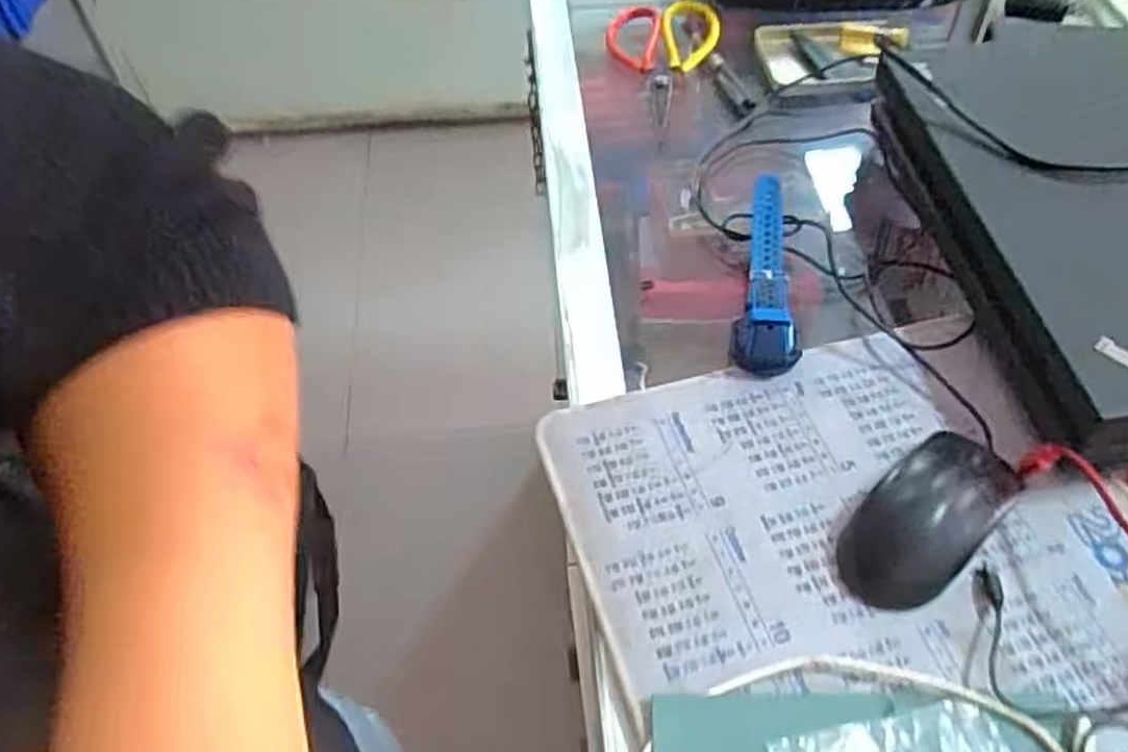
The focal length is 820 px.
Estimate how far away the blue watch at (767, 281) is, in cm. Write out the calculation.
Edges: (765, 175), (765, 377)
Physical span: about 12.8 cm
Span in pixels = 377 - 175 = 202 px
Distance from the camera = focal length * physical span / span in pixels = 820 * 12.8 / 202 = 52.0 cm
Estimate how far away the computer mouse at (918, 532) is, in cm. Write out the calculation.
Edges: (983, 444), (858, 601)
Physical span: about 10.2 cm
Span in pixels = sqrt((983 - 858)^2 + (601 - 444)^2) = 201 px
Distance from the camera = focal length * physical span / span in pixels = 820 * 10.2 / 201 = 41.6 cm
